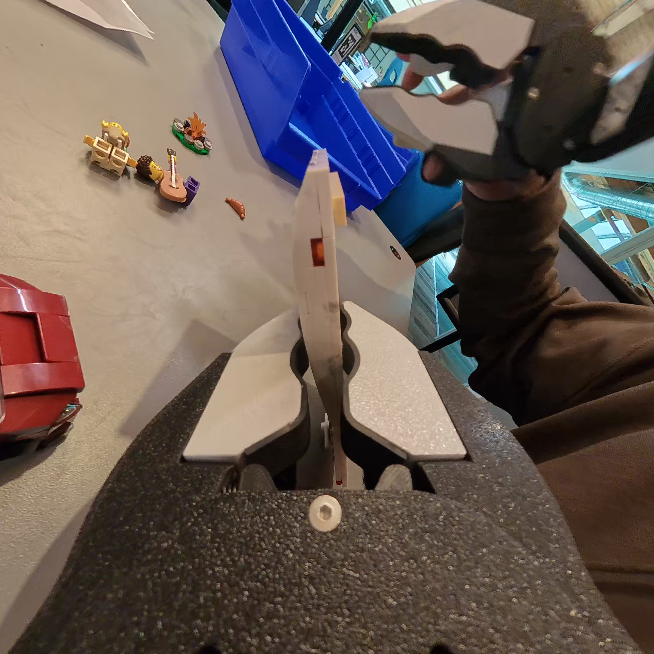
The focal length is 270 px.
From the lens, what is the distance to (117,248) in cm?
14.7

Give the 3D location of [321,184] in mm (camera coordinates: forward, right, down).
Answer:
(66, -1, -34)

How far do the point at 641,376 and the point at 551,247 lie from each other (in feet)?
0.462

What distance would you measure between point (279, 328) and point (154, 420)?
50mm

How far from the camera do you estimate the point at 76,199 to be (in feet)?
0.476

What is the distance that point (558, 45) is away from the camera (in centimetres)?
16.0

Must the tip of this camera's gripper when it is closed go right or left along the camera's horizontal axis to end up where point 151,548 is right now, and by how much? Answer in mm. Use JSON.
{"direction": "left", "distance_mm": 28}

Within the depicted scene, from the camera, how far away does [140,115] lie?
214 millimetres

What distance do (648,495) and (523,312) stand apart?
195 millimetres

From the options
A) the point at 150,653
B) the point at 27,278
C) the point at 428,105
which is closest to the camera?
the point at 150,653

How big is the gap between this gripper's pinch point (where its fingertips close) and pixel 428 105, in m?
0.144

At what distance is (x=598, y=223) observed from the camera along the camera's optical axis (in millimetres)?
4123

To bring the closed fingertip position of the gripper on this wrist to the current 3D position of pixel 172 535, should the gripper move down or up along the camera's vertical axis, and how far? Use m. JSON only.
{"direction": "down", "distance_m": 0.045}

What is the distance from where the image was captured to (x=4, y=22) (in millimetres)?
167

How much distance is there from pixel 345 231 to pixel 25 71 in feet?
1.052

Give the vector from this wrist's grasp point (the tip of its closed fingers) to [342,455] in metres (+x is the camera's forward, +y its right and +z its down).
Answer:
(-0.017, 0.008, 0.069)

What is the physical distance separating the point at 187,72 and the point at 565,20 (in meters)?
0.342

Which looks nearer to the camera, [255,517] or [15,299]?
[255,517]

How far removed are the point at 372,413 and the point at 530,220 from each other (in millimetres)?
286

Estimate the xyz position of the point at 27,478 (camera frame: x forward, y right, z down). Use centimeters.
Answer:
(8.8, -9.6, 4.9)

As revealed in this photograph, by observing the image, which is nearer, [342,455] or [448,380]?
[448,380]

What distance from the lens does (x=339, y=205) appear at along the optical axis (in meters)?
0.076

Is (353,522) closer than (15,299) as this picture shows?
Yes

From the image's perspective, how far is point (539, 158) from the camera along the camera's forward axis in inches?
7.13

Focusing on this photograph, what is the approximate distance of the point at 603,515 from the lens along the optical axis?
0.617ft

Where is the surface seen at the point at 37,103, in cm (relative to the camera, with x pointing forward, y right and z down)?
(15.7, -16.5, -12.8)

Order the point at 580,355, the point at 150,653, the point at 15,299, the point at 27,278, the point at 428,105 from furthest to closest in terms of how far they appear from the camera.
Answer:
the point at 580,355 → the point at 428,105 → the point at 27,278 → the point at 15,299 → the point at 150,653
